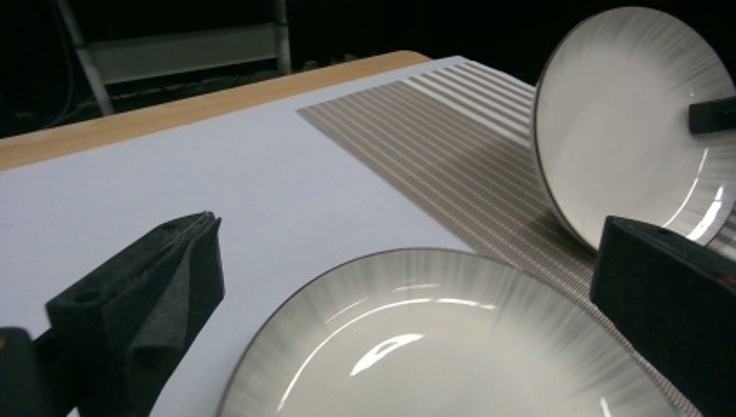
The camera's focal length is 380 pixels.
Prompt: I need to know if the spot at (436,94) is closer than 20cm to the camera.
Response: no

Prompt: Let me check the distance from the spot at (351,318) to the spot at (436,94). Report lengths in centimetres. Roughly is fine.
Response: 33cm

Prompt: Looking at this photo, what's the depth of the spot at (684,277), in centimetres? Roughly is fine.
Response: 7cm

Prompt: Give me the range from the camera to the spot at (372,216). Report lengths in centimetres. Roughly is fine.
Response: 28cm

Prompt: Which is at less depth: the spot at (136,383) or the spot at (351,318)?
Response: the spot at (136,383)

